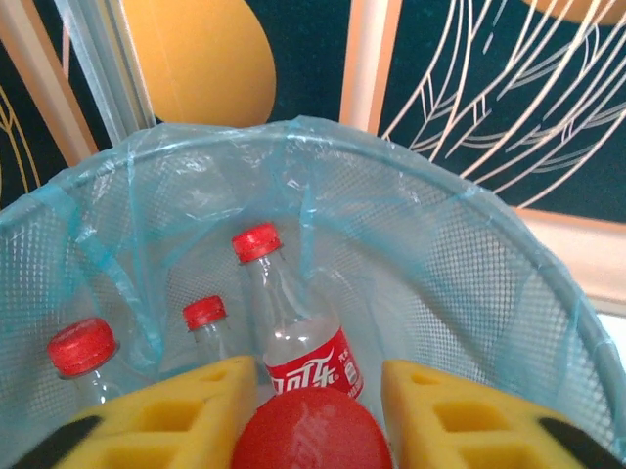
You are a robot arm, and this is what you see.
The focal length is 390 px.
Q1. If the tall bottle near (294, 339) and the red cap near (85, 344) traded places, would the tall bottle near (294, 339) end up to the right or left of the red cap near (85, 344)?
A1. Left

Q2. If the robot exchanged the positions of the tall bottle near (294, 339) and the red cap near (85, 344), would the tall bottle near (294, 339) appear on the left or right of the red cap near (85, 344)?
A2. Left

